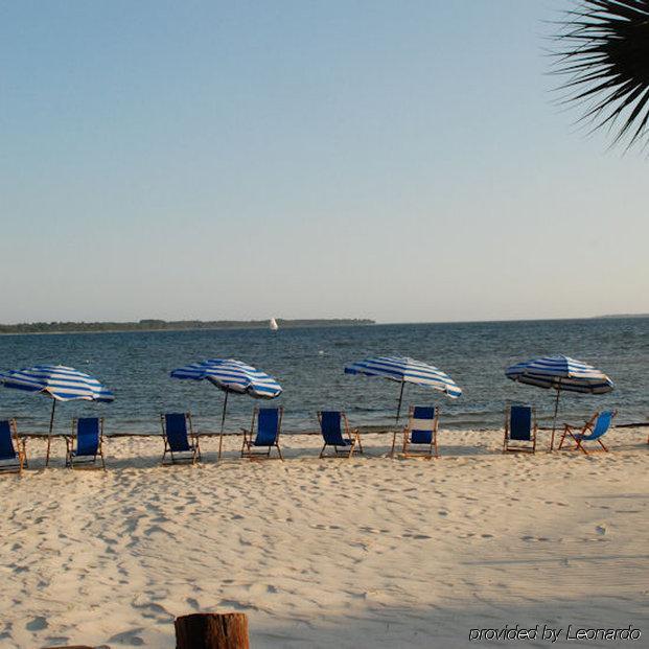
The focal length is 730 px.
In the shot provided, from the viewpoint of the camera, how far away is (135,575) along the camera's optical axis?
5934mm

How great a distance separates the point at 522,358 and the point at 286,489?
43107 millimetres

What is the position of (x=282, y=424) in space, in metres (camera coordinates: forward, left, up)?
(19.83, 1.13, -2.72)

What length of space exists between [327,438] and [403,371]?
1.62 m

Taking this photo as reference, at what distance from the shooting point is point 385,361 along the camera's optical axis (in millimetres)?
12055

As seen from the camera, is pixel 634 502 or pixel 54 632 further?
pixel 634 502

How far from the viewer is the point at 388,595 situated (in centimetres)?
538

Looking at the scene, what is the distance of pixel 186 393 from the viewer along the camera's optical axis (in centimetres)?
2912

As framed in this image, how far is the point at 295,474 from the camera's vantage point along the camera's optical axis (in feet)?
34.3

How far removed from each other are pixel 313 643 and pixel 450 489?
499cm

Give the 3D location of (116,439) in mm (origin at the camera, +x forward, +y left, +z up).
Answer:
(16172, 4603, -2545)

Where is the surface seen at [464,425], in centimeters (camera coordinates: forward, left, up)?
(1864, -357, -259)

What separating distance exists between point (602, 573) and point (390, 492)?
357 centimetres

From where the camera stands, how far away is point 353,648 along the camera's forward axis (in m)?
4.46

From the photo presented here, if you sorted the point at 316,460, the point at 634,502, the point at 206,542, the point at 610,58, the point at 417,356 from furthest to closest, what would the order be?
1. the point at 417,356
2. the point at 316,460
3. the point at 634,502
4. the point at 206,542
5. the point at 610,58

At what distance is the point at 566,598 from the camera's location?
5.22 m

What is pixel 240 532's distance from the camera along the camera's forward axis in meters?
7.27

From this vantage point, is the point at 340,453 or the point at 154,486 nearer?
the point at 154,486

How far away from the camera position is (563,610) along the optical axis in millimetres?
4980

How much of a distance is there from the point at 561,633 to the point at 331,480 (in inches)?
218

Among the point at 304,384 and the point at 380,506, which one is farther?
the point at 304,384

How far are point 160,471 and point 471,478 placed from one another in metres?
4.57

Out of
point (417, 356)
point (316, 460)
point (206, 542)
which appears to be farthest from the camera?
point (417, 356)
